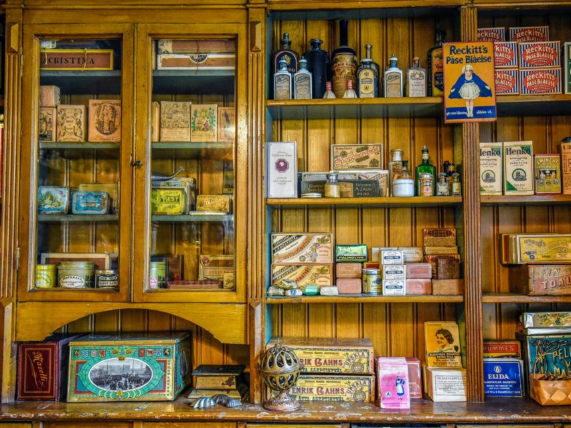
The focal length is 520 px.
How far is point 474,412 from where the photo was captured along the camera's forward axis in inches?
83.6

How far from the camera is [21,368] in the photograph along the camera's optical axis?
7.70 feet

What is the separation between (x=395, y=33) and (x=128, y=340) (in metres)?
1.99

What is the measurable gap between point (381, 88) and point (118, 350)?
174 centimetres

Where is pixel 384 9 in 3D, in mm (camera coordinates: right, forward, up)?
(476, 2496, 982)

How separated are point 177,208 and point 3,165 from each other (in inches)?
31.3

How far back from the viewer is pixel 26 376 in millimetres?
2350

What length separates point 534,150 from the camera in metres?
2.59

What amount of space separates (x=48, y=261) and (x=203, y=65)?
1135mm

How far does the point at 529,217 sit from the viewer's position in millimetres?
2586

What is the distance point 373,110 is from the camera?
2.51 meters

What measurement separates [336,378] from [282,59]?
1.49 meters

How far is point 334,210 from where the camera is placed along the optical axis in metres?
2.66

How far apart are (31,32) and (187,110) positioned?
784 millimetres

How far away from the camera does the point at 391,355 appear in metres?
2.59

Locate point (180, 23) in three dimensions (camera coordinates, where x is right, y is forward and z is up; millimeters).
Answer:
(-474, 2373, 863)

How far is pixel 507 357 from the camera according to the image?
237 cm

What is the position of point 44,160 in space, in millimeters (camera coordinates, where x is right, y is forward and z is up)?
(-1109, 2437, 248)
